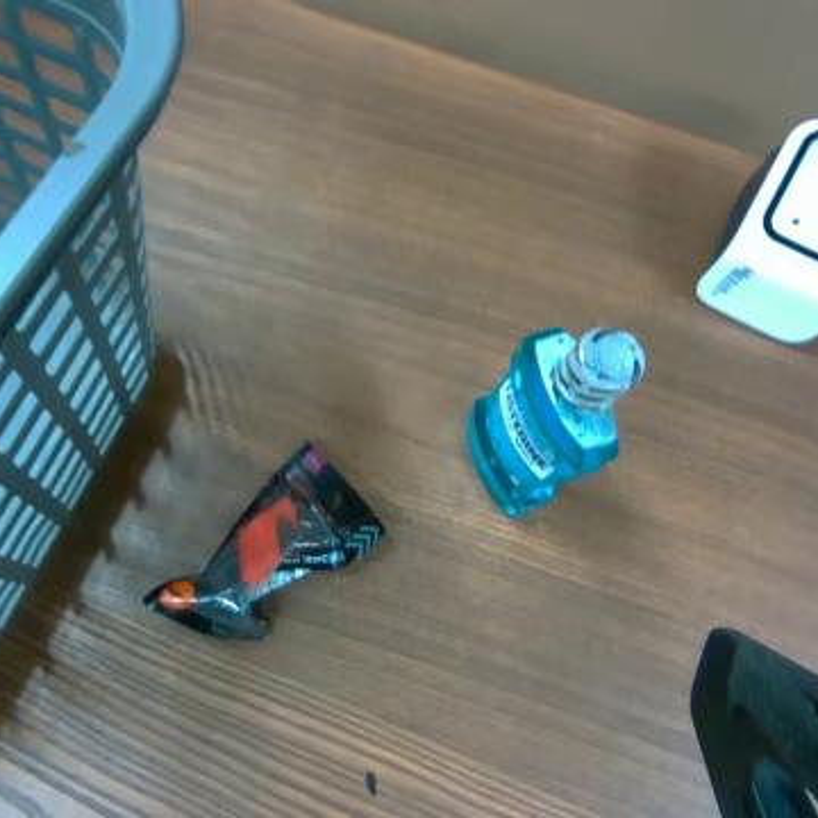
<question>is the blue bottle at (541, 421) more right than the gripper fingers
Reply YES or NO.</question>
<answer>YES</answer>
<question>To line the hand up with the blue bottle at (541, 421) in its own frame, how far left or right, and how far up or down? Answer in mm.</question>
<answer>Right: 109 mm, down: 98 mm</answer>
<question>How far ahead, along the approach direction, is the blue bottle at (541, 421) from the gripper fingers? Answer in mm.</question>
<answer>265 mm</answer>
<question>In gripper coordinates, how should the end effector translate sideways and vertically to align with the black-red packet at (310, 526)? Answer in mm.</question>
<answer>Left: 11 mm, down: 191 mm</answer>
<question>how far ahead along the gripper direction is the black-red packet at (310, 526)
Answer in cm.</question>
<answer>30.6 cm</answer>
